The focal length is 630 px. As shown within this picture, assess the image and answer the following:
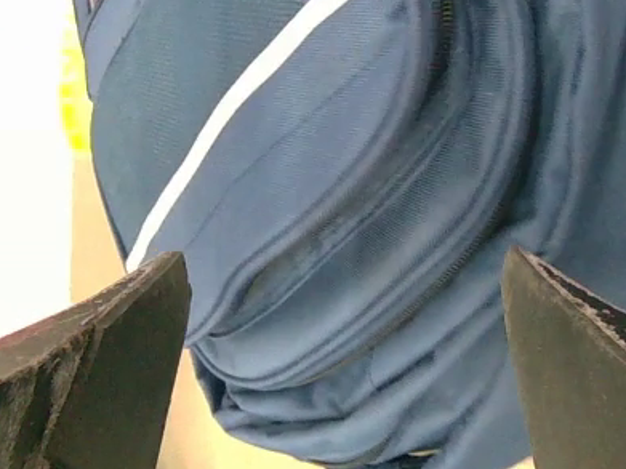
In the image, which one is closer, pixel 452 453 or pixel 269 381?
pixel 452 453

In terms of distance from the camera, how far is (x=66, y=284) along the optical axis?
0.775 metres

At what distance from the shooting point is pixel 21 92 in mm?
744

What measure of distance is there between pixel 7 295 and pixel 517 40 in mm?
709

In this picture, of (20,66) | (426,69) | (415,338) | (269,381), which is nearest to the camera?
(426,69)

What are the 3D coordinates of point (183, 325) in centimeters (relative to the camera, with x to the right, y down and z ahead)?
(-2.9, 2.0, 14.6)

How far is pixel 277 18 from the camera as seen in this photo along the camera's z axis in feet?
0.745

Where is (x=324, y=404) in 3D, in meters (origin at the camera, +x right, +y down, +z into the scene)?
(0.005, 0.068, 0.262)

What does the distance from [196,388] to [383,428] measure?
0.966ft

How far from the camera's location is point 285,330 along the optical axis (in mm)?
250

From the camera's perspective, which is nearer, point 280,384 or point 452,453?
point 452,453

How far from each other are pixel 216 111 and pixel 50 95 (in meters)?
0.597

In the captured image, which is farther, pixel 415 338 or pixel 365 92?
pixel 415 338

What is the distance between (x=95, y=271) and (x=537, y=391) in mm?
629

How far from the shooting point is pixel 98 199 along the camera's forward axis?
0.683 m

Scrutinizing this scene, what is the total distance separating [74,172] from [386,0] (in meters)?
0.650

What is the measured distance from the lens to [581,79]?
0.542 ft

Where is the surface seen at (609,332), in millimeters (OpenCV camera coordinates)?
(45, 15, 94)

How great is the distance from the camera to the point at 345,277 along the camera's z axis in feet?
0.717

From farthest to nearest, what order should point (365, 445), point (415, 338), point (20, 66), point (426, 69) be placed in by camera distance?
point (20, 66) > point (365, 445) > point (415, 338) > point (426, 69)

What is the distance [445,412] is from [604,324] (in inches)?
5.52

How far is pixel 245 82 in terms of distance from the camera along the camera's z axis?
0.228m

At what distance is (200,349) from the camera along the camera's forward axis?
30.2 centimetres
